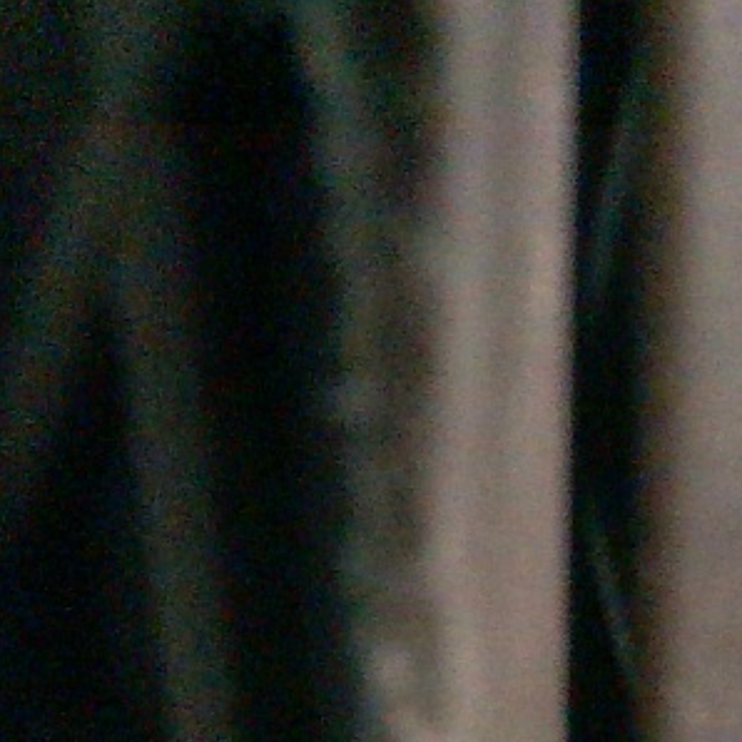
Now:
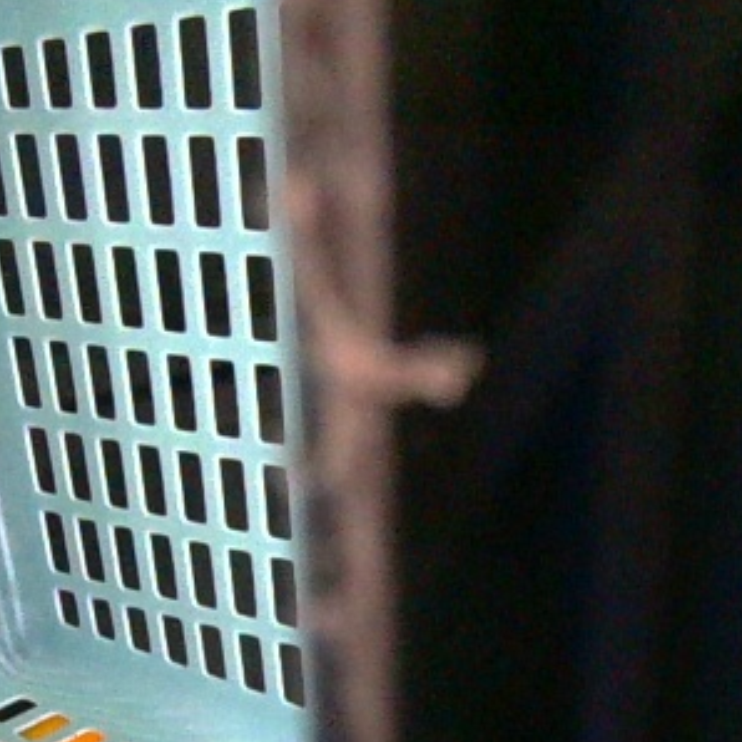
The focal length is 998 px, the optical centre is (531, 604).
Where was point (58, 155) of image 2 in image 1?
out of view
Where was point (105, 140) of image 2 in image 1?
out of view
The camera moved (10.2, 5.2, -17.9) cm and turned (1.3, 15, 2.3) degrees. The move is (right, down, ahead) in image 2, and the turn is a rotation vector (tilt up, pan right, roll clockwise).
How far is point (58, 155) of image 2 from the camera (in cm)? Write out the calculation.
Same point in image 1: out of view, so can't triangulate
Depth by eye ≈ 26.9 cm
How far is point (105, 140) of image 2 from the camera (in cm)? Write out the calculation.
Same point in image 1: out of view, so can't triangulate
Depth by eye ≈ 26.5 cm
